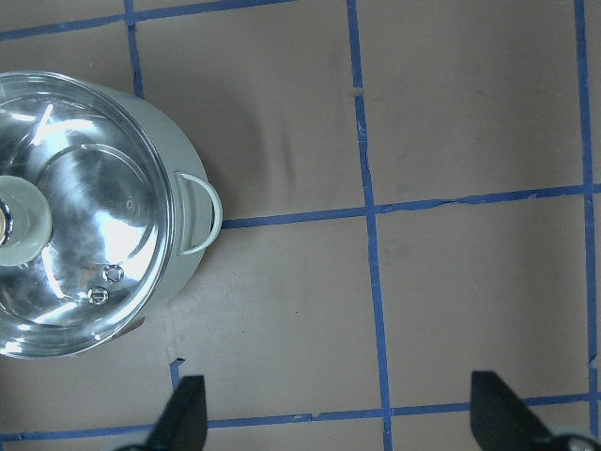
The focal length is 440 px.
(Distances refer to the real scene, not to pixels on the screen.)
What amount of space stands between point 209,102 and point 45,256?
0.238 meters

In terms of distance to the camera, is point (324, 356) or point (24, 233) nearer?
point (24, 233)

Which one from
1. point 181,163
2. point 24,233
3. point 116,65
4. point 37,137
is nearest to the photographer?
point 24,233

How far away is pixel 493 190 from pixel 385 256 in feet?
0.451

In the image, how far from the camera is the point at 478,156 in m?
0.473

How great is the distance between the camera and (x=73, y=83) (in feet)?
1.165

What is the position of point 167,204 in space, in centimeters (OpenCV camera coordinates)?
(-11.2, -1.8, 36.4)

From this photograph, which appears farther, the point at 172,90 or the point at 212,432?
the point at 212,432

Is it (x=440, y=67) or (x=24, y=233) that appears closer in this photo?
(x=24, y=233)

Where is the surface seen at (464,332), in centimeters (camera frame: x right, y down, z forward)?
(18.3, 12.1, 49.5)

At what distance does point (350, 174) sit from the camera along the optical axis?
0.482m

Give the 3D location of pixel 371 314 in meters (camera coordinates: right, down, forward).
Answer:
(0.079, 0.101, 0.498)

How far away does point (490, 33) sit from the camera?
0.458 m

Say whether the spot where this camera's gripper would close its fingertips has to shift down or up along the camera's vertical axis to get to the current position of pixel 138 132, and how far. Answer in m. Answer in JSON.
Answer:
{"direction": "up", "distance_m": 0.133}

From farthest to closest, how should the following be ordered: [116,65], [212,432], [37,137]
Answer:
1. [212,432]
2. [116,65]
3. [37,137]

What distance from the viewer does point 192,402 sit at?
0.129m

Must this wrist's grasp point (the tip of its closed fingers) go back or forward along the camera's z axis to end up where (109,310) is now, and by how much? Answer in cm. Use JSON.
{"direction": "forward", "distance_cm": 23.6}

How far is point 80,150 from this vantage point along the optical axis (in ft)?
1.479

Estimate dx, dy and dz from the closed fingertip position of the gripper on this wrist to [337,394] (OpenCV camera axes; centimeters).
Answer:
(2.9, 13.9, 35.1)

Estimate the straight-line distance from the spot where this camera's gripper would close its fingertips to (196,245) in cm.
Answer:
24.7

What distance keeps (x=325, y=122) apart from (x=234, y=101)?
0.337ft

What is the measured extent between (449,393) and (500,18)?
41.5 centimetres

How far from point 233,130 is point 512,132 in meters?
0.302

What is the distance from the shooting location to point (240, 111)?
0.481m

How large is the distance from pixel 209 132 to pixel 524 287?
0.390 meters

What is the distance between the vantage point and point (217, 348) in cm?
51.2

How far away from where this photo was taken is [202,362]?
515mm
